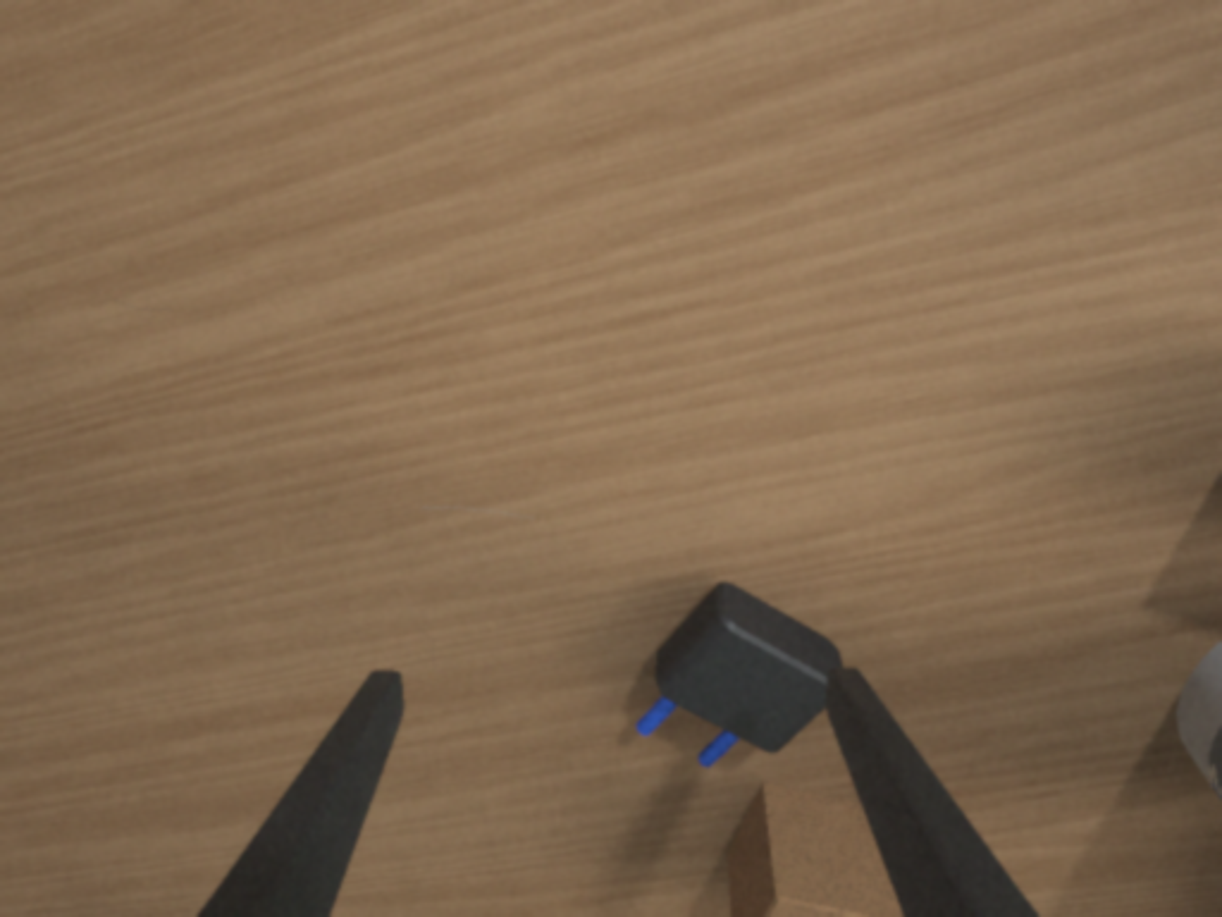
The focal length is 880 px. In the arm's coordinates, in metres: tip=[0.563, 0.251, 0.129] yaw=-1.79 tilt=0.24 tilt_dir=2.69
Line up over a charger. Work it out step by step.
Charger: pixel (743, 672)
Going straight down, the gripper lands at: (625, 545)
Error right in the picture ≈ 0.028 m
Error up in the picture ≈ -0.021 m
Picture right, in the arm's axes = (cos(yaw), sin(yaw)) = (cos(-1.79), sin(-1.79)) = (-0.217, -0.976)
Picture up, in the arm's axes = (-sin(yaw), cos(yaw)) = (0.976, -0.217)
Move = error right * picture right + error up * picture up = 0.028 * (-0.217, -0.976) + (-0.021) * (0.976, -0.217) = (-0.027, -0.023) m
Target = tip + move = (0.563, 0.251) + (-0.027, -0.023) = (0.536, 0.228) m
Length of the move = sqrt((-0.027)^2 + (-0.023)^2) = 0.035 m
Lined up before the move (within 0.02 m)? 0.035 >= 0.02, so no
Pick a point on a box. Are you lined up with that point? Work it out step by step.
Box: pixel (807, 860)
Going straight down, the gripper lands at: (625, 545)
Error right in the picture ≈ 0.047 m
Error up in the picture ≈ -0.079 m
Picture right, in the arm's axes = (cos(yaw), sin(yaw)) = (cos(-1.79), sin(-1.79)) = (-0.217, -0.976)
Picture up, in the arm's axes = (-sin(yaw), cos(yaw)) = (0.976, -0.217)
Move = error right * picture right + error up * picture up = 0.047 * (-0.217, -0.976) + (-0.079) * (0.976, -0.217) = (-0.087, -0.029) m
Target = tip + move = (0.563, 0.251) + (-0.087, -0.029) = (0.476, 0.222) m
Length of the move = sqrt((-0.087)^2 + (-0.029)^2) = 0.092 m
Lined up (within 0.02 m)? 0.092 >= 0.02, so no
